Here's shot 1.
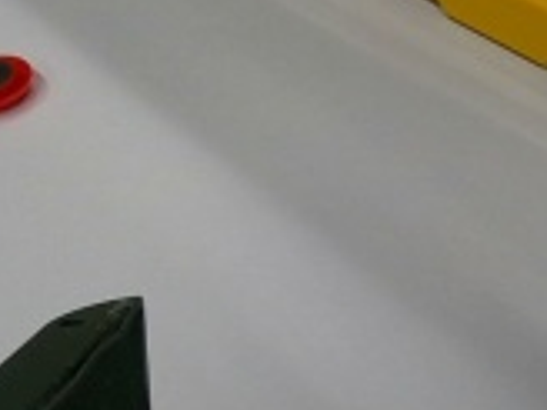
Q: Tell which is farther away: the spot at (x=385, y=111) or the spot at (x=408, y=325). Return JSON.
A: {"answer": "spot at (x=385, y=111)"}
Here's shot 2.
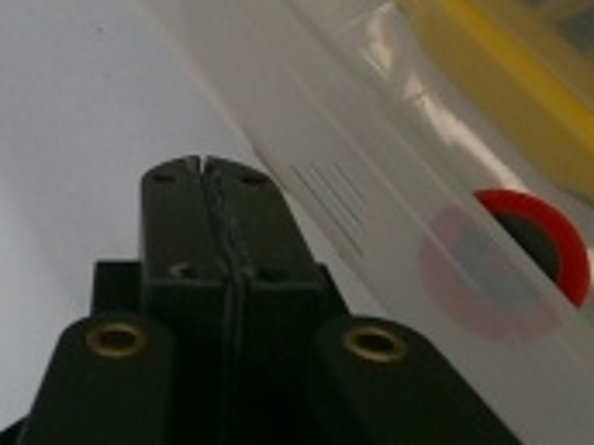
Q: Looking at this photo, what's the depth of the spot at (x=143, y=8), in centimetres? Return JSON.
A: {"answer_cm": 21.3}
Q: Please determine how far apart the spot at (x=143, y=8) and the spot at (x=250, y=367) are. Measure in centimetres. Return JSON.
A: {"answer_cm": 15.8}
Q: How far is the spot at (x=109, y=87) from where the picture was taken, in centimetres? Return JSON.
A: {"answer_cm": 20.4}
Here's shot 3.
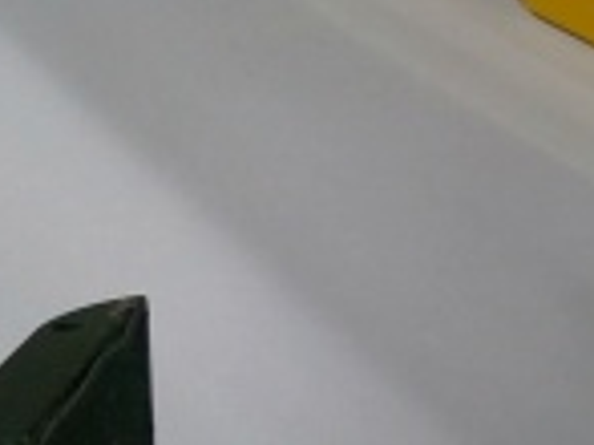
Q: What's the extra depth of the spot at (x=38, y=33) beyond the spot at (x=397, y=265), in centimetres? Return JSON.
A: {"answer_cm": 9.3}
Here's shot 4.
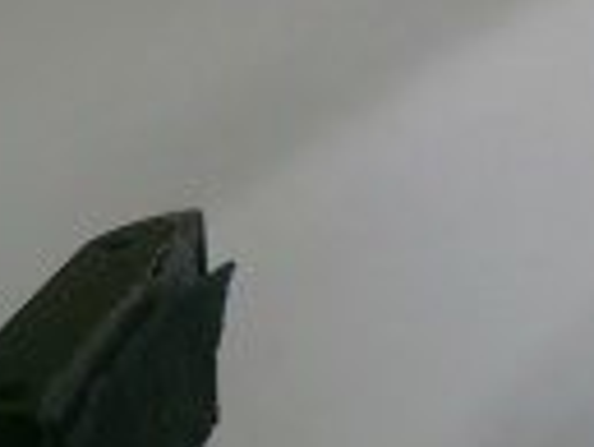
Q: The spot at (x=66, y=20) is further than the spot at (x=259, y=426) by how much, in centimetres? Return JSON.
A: {"answer_cm": 4.9}
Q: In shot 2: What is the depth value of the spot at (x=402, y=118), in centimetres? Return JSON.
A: {"answer_cm": 20.3}
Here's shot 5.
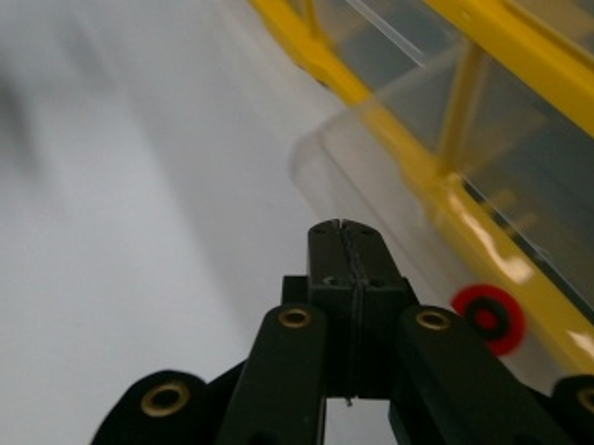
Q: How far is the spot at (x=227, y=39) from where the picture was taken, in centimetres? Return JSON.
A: {"answer_cm": 31.0}
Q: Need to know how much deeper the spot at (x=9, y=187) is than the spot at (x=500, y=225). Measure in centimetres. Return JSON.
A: {"answer_cm": 10.6}
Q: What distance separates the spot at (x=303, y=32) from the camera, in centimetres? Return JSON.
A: {"answer_cm": 26.2}
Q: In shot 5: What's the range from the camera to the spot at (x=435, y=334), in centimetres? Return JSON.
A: {"answer_cm": 6.8}
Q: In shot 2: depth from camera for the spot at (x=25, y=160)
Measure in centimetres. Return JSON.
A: {"answer_cm": 19.6}
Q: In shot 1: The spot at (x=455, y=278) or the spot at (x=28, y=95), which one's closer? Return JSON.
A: {"answer": "spot at (x=455, y=278)"}
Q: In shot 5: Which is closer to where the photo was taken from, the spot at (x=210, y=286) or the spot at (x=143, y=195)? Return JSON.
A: {"answer": "spot at (x=210, y=286)"}
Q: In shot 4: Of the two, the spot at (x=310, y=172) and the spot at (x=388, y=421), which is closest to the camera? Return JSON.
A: {"answer": "spot at (x=388, y=421)"}
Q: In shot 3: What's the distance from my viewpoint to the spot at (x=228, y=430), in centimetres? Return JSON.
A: {"answer_cm": 18.8}
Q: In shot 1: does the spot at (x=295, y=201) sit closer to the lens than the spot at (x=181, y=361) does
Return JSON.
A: {"answer": false}
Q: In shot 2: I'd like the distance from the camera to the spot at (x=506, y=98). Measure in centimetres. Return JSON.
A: {"answer_cm": 18.9}
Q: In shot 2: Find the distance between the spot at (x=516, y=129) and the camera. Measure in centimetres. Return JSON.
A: {"answer_cm": 19.3}
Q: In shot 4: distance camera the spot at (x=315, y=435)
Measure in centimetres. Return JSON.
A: {"answer_cm": 17.0}
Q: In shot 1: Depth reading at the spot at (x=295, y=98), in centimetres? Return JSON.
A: {"answer_cm": 26.7}
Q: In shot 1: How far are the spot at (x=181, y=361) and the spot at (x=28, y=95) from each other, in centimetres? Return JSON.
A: {"answer_cm": 13.7}
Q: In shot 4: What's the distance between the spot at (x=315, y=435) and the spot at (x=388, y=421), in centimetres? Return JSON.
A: {"answer_cm": 1.3}
